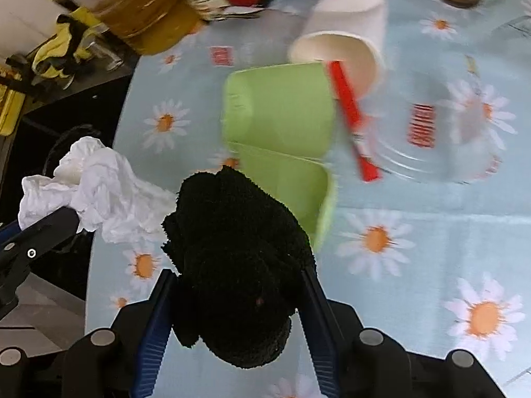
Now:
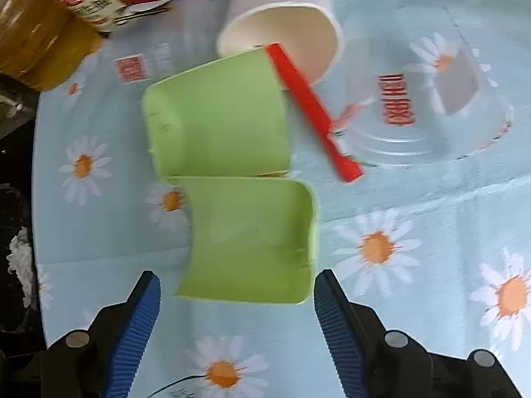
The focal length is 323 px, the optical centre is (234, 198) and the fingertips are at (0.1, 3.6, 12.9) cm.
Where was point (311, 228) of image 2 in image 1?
[325, 209]
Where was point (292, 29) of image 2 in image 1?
[350, 52]
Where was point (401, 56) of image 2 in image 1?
[438, 91]
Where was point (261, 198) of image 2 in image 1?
[295, 176]
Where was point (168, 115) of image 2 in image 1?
[243, 97]
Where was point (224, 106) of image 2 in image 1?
[286, 100]
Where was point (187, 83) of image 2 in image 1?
[262, 76]
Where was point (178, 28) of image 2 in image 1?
[263, 32]
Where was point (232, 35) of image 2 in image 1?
[301, 48]
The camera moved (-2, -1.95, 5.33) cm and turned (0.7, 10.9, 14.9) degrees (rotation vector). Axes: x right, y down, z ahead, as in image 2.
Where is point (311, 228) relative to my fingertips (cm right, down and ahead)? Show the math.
In image 1: (325, 209)
Lens distortion: small
Corrected for the turn = (325, 209) rotated by (-0.7, -10.9, -14.9) degrees = (262, 197)
Shift in x = 262 - 311 = -49 px
Pixels from centre = 262 - 234 = 28 px
Depth = (focal length * move right - pixels from centre * move ahead) / shift = (323 * (-2) - 28 * 5.33) / (-49) = (-646 - 149.24) / (-49) = -795.24 / (-49) = 16.2 cm
Right of the camera = (x - centre x) * depth / focal length = (311 - 234) * 16.2 / 323 = 3.9 cm
Down from the camera = (y - centre y) * depth / focal length = (228 - 198) * 16.2 / 323 = 1.5 cm
Offset = (right, down, depth) - fingertips = (3.9, 1.5, 16.2) - (0.1, 3.6, 12.9) = (3.8, -2.1, 3.3) cm
Between the fingers? no
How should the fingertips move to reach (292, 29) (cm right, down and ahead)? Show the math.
In image 1: (350, 52)
Lens distortion: large, but it mostly cancels out here
Corrected for the turn = (350, 52) rotated by (-0.7, -10.9, -14.9) degrees = (246, 46)
Shift in x = 246 - 292 = -46 px
Pixels from centre = 246 - 234 = 12 px
Depth = (focal length * move right - pixels from centre * move ahead) / shift = (323 * (-2) - 12 * 5.33) / (-46) = (-646 - 63.96) / (-46) = -709.96 / (-46) = 15.4 cm
Right of the camera: about 3.1 cm
Down from the camera: about -9.0 cm
Offset = (right, down, depth) - fingertips = (3.1, -9.0, 15.4) - (0.1, 3.6, 12.9) = (3.0, -12.6, 2.5) cm
Between the fingers? no
